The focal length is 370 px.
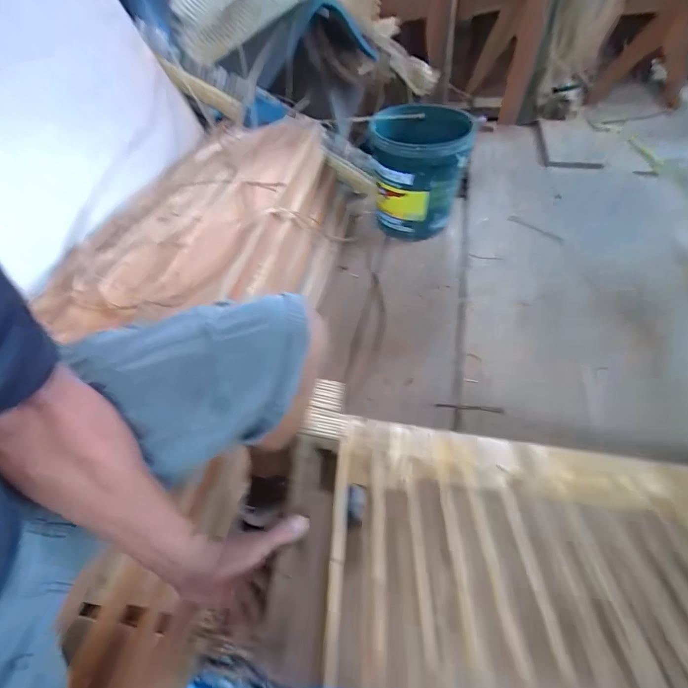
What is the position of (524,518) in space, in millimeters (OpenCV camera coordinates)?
(250, 243, 507)

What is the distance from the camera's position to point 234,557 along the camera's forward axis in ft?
1.189

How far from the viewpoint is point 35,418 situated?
280mm

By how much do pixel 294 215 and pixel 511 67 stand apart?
2.172 metres

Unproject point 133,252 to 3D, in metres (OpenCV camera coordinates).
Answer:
(-0.441, -0.192, 0.765)

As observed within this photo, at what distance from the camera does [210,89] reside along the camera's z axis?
3.437ft

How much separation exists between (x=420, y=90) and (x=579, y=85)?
113.0cm

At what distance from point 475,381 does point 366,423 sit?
45.2cm

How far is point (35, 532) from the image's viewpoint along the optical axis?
0.313m

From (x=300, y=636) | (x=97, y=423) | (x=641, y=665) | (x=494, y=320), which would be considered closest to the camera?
(x=97, y=423)

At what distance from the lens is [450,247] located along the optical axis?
1.308m

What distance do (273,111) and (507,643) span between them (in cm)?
134.7

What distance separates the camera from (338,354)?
1.034 metres

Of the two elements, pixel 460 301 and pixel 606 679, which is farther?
pixel 460 301

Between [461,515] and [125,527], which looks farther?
[461,515]

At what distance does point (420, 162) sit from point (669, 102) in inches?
72.58

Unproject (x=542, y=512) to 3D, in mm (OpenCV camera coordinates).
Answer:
(275, 233, 507)

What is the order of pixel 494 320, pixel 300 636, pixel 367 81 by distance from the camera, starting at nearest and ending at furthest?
pixel 300 636 → pixel 494 320 → pixel 367 81

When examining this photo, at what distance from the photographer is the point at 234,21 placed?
105.6 cm

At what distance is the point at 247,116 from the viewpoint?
106.1 cm

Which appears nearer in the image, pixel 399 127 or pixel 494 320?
pixel 494 320

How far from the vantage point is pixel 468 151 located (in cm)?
108.0

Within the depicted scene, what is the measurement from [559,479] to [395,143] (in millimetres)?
978
